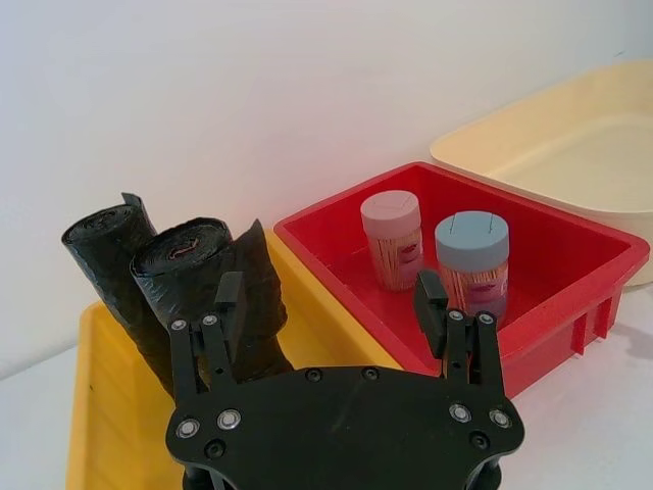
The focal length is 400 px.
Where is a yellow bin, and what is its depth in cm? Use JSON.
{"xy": [123, 408], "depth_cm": 30.4}
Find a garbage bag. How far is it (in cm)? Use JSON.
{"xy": [105, 239], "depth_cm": 22.7}
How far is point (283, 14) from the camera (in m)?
0.397
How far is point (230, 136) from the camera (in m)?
0.419
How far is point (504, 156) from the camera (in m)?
0.508
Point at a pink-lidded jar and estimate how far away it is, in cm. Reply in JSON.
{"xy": [391, 213], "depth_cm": 33.3}
